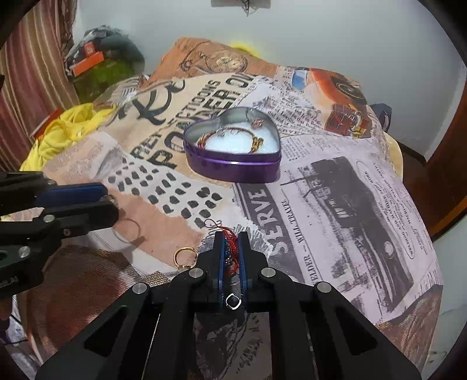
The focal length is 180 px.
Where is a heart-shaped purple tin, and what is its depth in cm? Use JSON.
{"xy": [247, 168], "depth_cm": 15.8}
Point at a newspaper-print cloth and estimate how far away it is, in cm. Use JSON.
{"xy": [339, 219], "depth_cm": 13.3}
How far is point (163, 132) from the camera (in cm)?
21.4
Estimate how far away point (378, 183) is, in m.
0.159
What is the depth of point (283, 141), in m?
0.210
